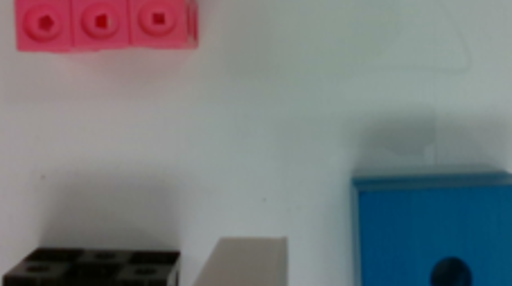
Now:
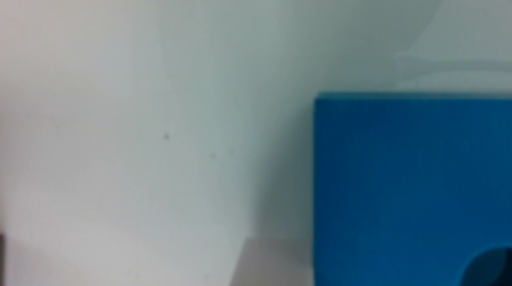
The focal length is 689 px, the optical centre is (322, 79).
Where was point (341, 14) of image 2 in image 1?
[358, 133]
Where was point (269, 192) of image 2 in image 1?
[319, 230]
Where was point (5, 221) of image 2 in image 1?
[181, 244]
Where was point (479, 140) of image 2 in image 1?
[426, 208]
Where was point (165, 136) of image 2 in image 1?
[264, 199]
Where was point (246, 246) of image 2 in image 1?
[306, 259]
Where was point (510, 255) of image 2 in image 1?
[447, 266]
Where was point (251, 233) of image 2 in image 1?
[309, 252]
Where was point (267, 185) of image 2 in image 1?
[317, 226]
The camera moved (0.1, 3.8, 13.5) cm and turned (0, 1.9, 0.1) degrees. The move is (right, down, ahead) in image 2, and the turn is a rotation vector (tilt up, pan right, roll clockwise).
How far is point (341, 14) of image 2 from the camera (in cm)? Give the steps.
In image 1: (358, 133)
Lens distortion: small
Corrected for the turn = (358, 133) rotated by (0, -1.9, -0.1) degrees = (335, 133)
Disparity in y = 133 - 14 = 119 px
Pixels from centre = 133 - 79 = 54 px
Depth = (focal length * move down - pixels from centre * move ahead) / disparity = (689 * 3.8 - 54 * 13.5) / 119 = (2618.2 - 729) / 119 = 1889.2 / 119 = 15.9 cm
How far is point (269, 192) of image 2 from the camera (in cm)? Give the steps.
In image 1: (319, 230)
Lens distortion: small
Corrected for the turn = (319, 230) rotated by (0, -1.9, -0.1) degrees = (296, 230)
Disparity in y = 230 - 192 = 38 px
Pixels from centre = 230 - 79 = 151 px
Depth = (focal length * move down - pixels from centre * move ahead) / disparity = (689 * 3.8 - 151 * 13.5) / 38 = (2618.2 - 2038.5) / 38 = 579.7 / 38 = 15.3 cm
